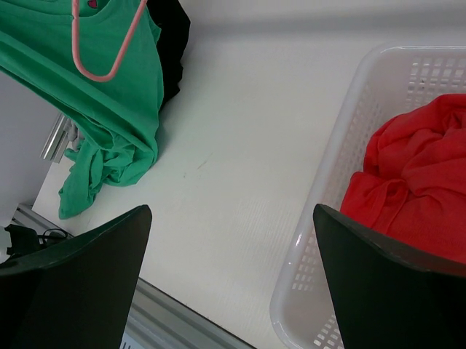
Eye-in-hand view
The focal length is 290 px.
How much left-right adjustment before the fingers are lined up with the basket at (x=320, y=197)?
Roughly 0.094 m to the right for the basket at (x=320, y=197).

What advance is still needed to bring the fingertips level with the basket at (x=320, y=197)?
0.095 m along the approach axis.

